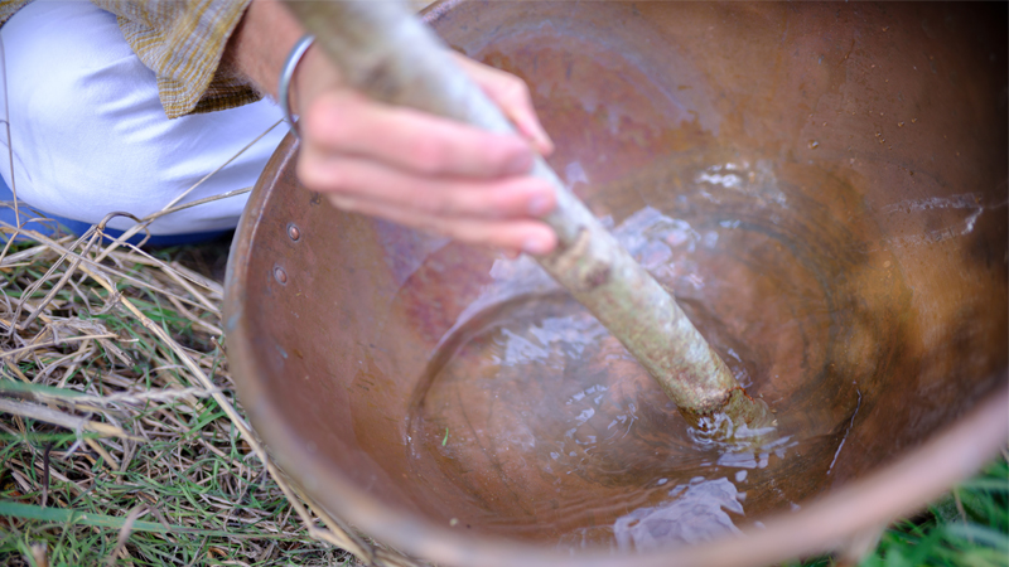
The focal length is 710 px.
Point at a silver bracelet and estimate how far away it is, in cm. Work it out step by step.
Position in the image: (289, 76)
Opposite edges: (295, 136), (302, 37)
Apparent span = sqrt((302 - 295)**2 + (136 - 37)**2) = 99 px
True span ~ 6.0 cm
Depth = focal length * true span / apparent span = 710 * 6.0 / 99 = 43.0 cm
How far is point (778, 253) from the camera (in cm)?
58.7
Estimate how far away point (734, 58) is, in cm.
58.6
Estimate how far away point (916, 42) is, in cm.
50.2
